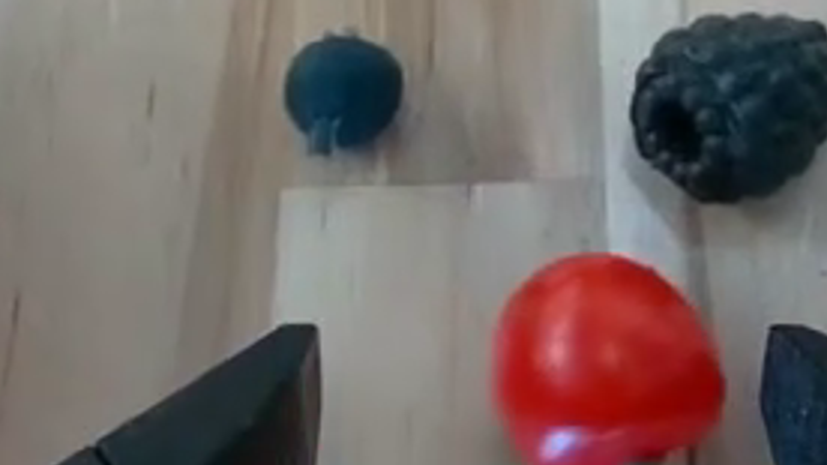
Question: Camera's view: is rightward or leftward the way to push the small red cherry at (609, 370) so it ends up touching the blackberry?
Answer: rightward

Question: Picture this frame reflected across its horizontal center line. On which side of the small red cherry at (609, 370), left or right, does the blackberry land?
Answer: right

